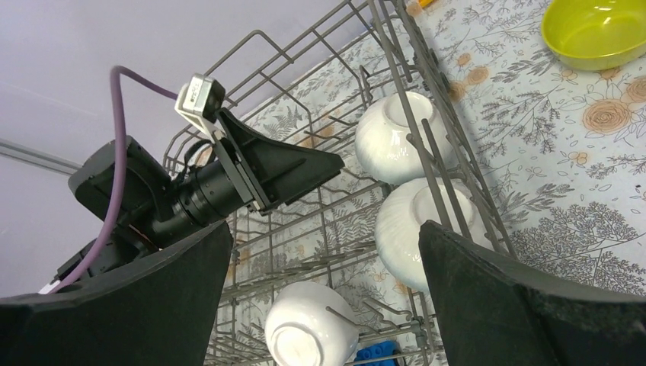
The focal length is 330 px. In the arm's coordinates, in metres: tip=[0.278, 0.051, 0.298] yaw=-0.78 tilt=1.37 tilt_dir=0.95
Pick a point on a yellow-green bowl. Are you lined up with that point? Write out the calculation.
Yellow-green bowl: pixel (593, 30)
Where the gripper would land, going straight down: (488, 294)
Offset right in the image ≈ 0.170 m
Offset up in the image ≈ 0.277 m
Image right, in the arm's axes = (cos(yaw), sin(yaw)) = (cos(-0.78), sin(-0.78)) = (0.711, -0.703)
Image up, in the arm's axes = (-sin(yaw), cos(yaw)) = (0.703, 0.711)
Move = offset right · image right + offset up · image up = 0.170 · (0.711, -0.703) + 0.277 · (0.703, 0.711) = (0.316, 0.077) m
Goal = tip + move = (0.278, 0.051) + (0.316, 0.077) = (0.594, 0.128) m
Length of the move = √(0.316² + 0.077²) = 0.325 m
Lined up (within 0.02 m)? 0.325 ≥ 0.02, so no
